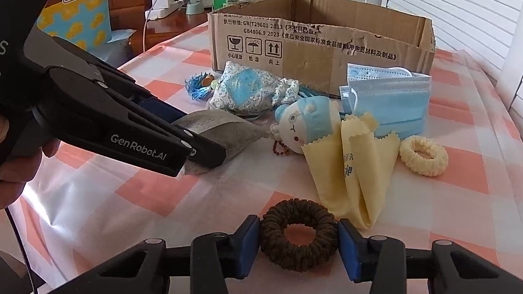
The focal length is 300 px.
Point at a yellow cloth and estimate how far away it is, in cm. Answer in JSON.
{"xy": [352, 165], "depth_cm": 19.1}
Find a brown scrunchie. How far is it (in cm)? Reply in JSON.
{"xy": [303, 258], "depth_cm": 12.5}
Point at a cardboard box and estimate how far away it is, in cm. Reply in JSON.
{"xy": [305, 38], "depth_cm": 28.3}
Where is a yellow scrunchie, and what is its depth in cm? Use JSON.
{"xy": [433, 167], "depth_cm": 21.6}
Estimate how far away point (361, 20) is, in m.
0.472
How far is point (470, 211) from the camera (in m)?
0.194
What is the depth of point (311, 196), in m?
0.203
